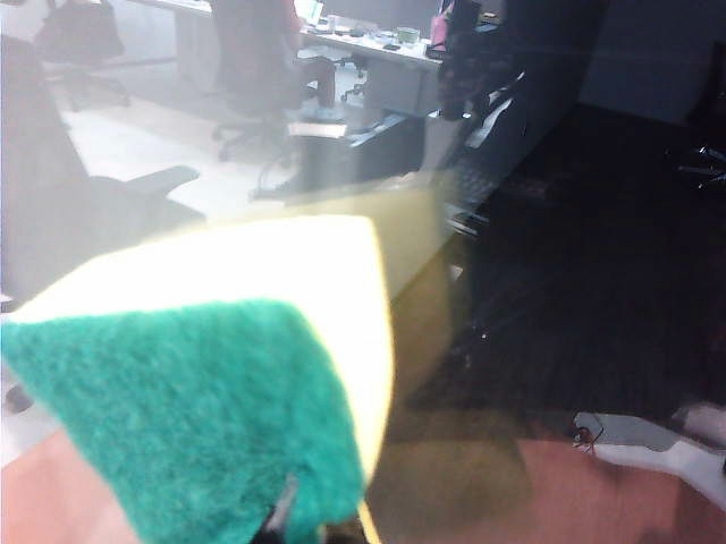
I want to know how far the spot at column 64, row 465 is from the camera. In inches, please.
About 21.4 in.
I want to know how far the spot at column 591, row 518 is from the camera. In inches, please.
About 22.7 in.
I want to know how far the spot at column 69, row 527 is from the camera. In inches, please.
About 19.2 in.
